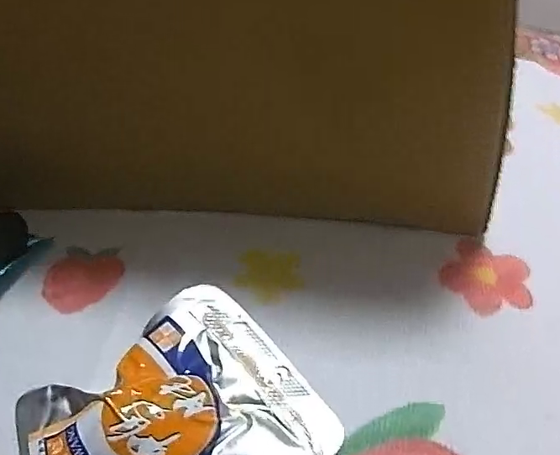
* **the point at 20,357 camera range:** 159 millimetres
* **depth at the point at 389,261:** 179 millimetres
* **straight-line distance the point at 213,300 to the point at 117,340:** 35 millimetres
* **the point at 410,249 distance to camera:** 183 millimetres
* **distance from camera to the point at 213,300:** 165 millimetres
